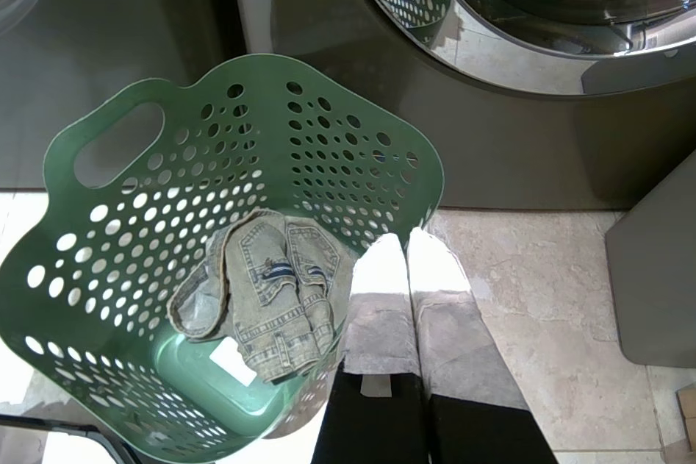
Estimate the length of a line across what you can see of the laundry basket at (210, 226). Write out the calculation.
Physical size ~ 38.1 cm
Edge pixels: (94, 413), (311, 67)
Size in pixels = sqrt((311 - 94)**2 + (413 - 67)**2) = 408 px
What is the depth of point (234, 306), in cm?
60.9
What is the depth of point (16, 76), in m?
0.517
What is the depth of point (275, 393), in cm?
66.2
